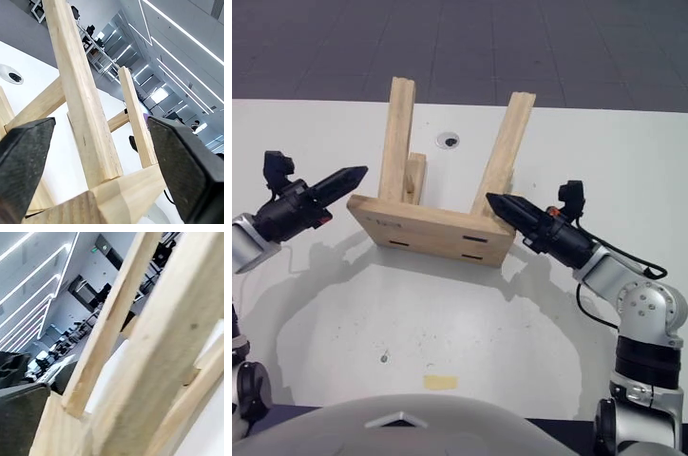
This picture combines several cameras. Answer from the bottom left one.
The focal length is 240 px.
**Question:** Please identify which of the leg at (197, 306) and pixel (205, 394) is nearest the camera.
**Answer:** The leg at (197, 306)

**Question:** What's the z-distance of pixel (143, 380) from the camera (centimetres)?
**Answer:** 7.3 cm

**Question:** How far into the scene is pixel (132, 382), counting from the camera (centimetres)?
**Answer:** 7.3 cm

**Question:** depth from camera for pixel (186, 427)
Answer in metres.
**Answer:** 0.249 m

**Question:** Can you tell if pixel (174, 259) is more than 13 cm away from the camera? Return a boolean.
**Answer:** False

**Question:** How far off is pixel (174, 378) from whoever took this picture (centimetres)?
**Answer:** 7.3 cm

